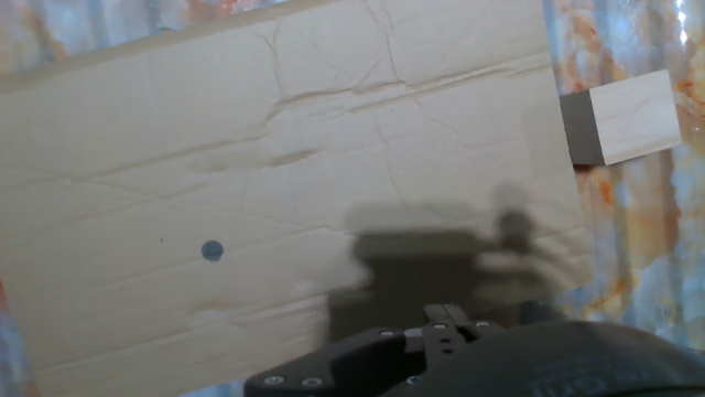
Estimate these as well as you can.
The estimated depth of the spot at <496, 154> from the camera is 0.42 metres.
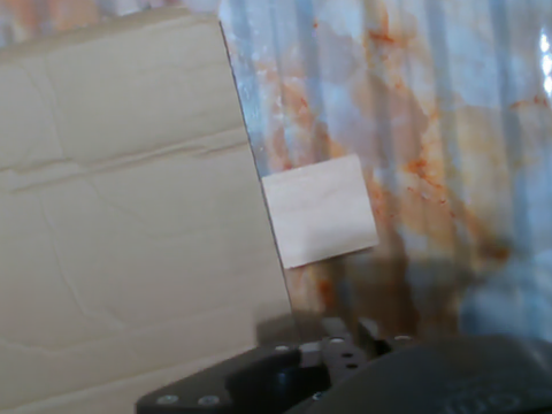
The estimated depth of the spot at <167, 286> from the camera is 0.36 metres.
